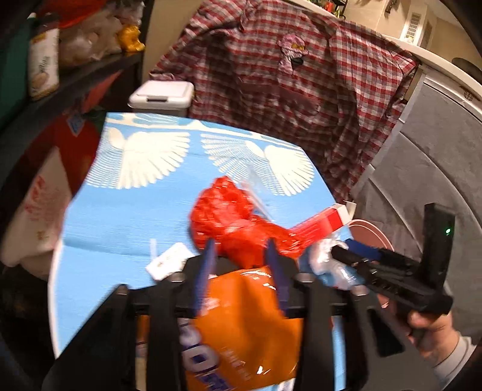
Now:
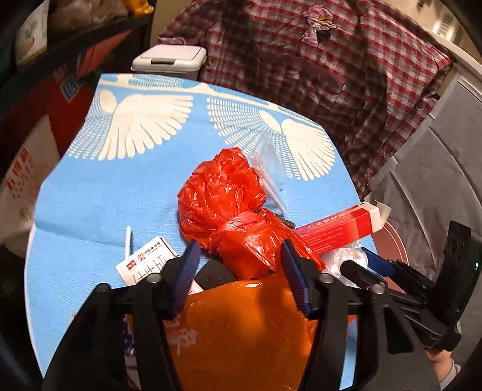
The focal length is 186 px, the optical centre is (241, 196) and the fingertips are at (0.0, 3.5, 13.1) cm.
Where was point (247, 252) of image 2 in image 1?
[244, 246]
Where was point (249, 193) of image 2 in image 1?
[240, 205]
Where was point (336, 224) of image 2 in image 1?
[313, 222]
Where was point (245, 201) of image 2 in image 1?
[238, 211]
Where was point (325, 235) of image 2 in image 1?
[305, 232]
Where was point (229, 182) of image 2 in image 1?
[224, 200]
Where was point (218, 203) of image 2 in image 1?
[219, 215]
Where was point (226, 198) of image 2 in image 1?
[224, 211]
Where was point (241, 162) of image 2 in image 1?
[232, 186]
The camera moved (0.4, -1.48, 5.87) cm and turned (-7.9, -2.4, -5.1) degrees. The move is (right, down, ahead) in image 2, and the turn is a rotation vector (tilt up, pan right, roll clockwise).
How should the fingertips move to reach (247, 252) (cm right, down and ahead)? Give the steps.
In image 1: (244, 246)
Lens distortion: small
Without the rotation = (244, 246) rotated by (7.9, 2.4, 5.1) degrees = (248, 220)
Shift in y = 220 - 252 = -32 px
Pixels from centre = 220 - 196 = 24 px
Depth = (focal length · move down - pixels from centre · move ahead) / shift = (186 · (-1.48) - 24 · 5.87) / (-32) = (-275.28 - 140.88) / (-32) = -416.16 / (-32) = 13.0 cm
Right of the camera ≈ 0.5 cm
Down from the camera ≈ 4.1 cm
Offset = (right, down, depth) - fingertips = (0.5, 4.1, 13.0) - (0.0, 3.5, 13.1) = (0.5, 0.6, -0.1) cm
Between the fingers? yes
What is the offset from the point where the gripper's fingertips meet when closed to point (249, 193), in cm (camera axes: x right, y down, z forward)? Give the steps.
In image 1: (240, 205)
Lens distortion: small
Without the rotation = (240, 205) rotated by (7.9, 2.4, 5.1) degrees = (248, 180)
Shift in y = 180 - 193 = -13 px
Pixels from centre = 180 - 196 = -16 px
Depth = (focal length · move down - pixels from centre · move ahead) / shift = (186 · (-1.48) - (-16) · 5.87) / (-13) = (-275.28 - (-93.92)) / (-13) = -181.36 / (-13) = 14.0 cm
Right of the camera = (x - centre x) · depth / focal length = (249 - 241) · 14.0 / 186 = 0.6 cm
Down from the camera = (y - centre y) · depth / focal length = (193 - 196) · 14.0 / 186 = -0.2 cm
Offset = (right, down, depth) - fingertips = (0.6, -0.2, 14.0) - (0.0, 3.5, 13.1) = (0.6, -3.7, 0.9) cm
Between the fingers? no
